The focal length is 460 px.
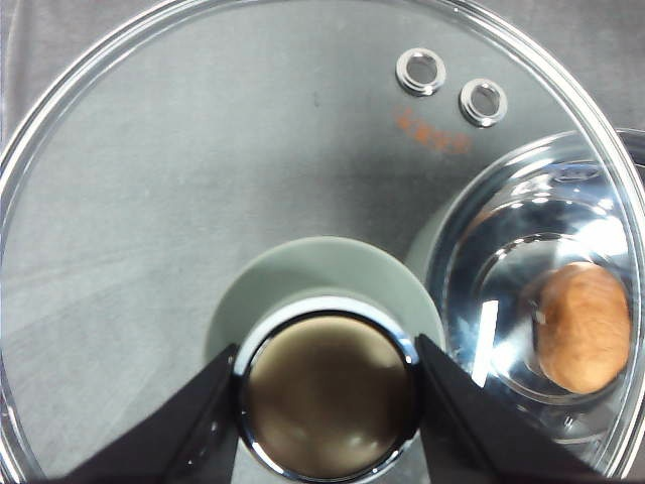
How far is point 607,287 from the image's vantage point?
31.9cm

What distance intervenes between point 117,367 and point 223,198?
188 mm

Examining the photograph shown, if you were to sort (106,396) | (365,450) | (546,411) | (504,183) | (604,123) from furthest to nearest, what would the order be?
(106,396) → (546,411) → (504,183) → (604,123) → (365,450)

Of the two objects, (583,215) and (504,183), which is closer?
(504,183)

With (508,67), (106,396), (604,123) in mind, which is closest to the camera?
(604,123)

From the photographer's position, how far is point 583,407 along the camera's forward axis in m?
0.370

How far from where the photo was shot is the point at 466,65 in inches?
18.37

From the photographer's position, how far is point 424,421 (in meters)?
0.091

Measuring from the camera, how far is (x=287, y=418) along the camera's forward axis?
84 millimetres

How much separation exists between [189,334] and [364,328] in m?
0.381

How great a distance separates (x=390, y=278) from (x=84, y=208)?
442 mm

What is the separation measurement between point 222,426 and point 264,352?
15 millimetres

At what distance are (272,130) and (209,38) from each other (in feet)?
0.418

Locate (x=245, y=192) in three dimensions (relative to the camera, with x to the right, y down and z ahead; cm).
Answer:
(-9.0, -4.9, 45.8)

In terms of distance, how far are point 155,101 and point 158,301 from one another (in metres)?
0.210

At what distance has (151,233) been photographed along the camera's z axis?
456mm

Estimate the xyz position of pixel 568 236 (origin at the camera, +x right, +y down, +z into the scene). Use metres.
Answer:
(0.195, -0.004, 0.385)

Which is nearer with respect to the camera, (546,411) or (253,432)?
(253,432)

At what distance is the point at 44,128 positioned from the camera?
16.1 cm

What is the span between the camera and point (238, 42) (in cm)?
48.8

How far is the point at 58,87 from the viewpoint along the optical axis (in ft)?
0.531

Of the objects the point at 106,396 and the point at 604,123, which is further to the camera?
the point at 106,396

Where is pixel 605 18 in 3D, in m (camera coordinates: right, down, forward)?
(0.274, -0.227, 0.466)
